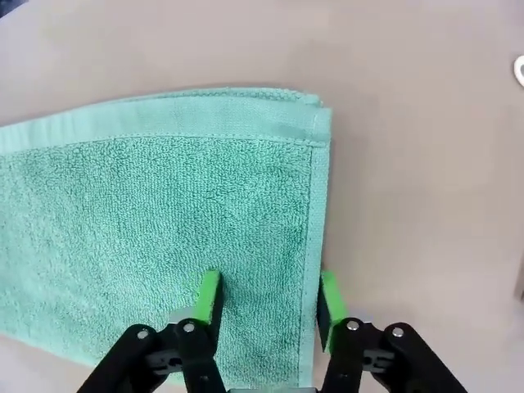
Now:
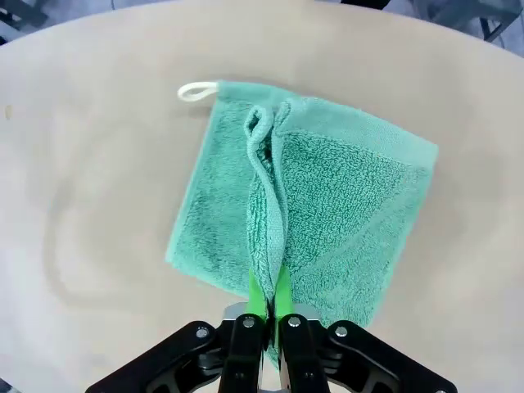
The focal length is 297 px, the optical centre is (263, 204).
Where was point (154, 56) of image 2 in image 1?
out of view
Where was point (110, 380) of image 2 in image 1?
on the gripper
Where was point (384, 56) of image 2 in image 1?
[137, 26]
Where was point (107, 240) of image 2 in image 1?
out of view
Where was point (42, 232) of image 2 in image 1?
out of view
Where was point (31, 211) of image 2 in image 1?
out of view
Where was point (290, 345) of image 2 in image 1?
on the gripper
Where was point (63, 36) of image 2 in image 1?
out of view
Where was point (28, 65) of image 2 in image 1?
out of view
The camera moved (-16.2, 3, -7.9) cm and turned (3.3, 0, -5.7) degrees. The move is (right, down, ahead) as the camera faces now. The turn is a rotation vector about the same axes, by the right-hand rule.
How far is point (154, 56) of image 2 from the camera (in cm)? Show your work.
Match in image 1: out of view, so can't triangulate
Depth by eye ≈ 23.6 cm
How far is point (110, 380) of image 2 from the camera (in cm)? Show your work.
Match in image 1: it moves with the camera, so can't triangulate
Depth by eye ≈ 7.3 cm
